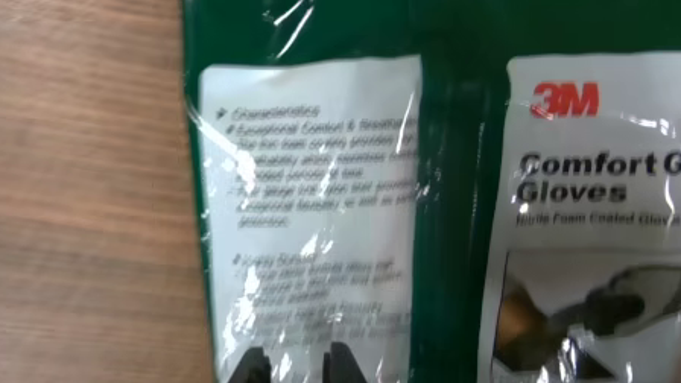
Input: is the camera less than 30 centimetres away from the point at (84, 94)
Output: yep
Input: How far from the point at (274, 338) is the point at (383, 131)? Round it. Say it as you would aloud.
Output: five centimetres
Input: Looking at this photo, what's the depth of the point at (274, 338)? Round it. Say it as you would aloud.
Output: twelve centimetres
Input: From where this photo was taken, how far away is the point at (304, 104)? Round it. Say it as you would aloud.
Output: eleven centimetres
